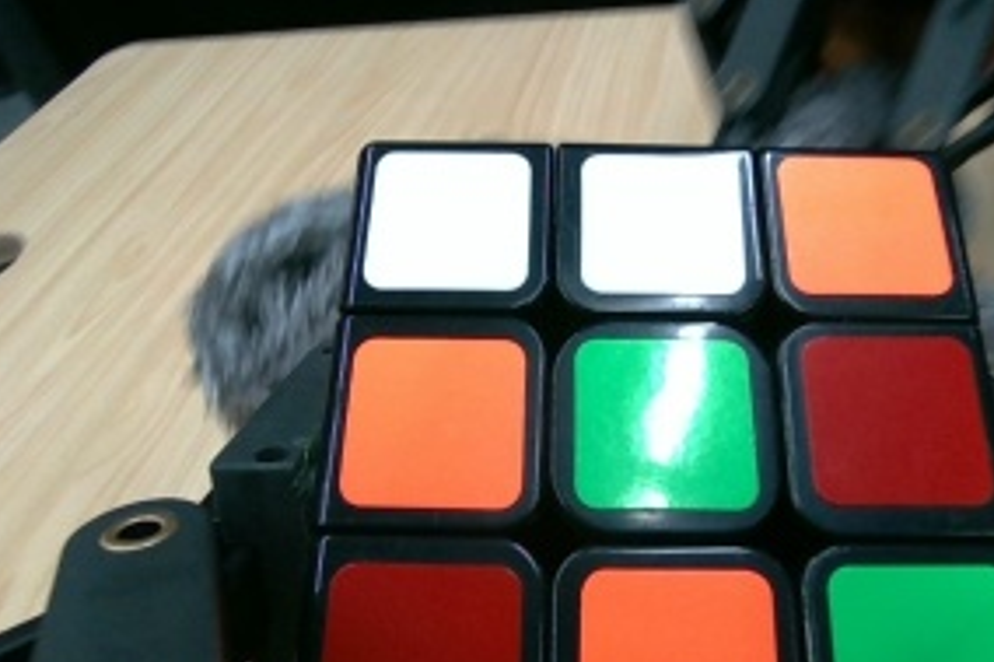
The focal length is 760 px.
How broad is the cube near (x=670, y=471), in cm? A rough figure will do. 2
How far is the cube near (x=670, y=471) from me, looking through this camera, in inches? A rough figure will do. 3
